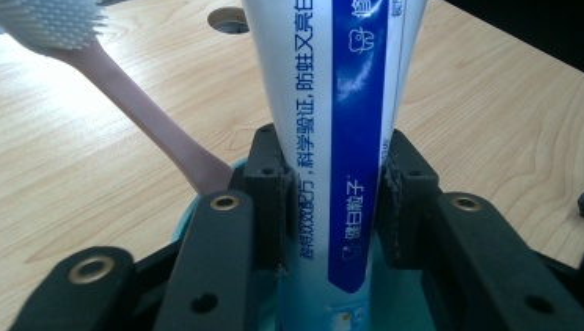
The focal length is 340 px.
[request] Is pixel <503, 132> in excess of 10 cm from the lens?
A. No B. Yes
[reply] B
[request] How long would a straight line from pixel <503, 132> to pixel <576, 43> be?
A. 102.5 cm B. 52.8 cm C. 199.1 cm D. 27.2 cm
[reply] D
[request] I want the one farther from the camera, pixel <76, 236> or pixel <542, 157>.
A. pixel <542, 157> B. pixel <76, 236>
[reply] A
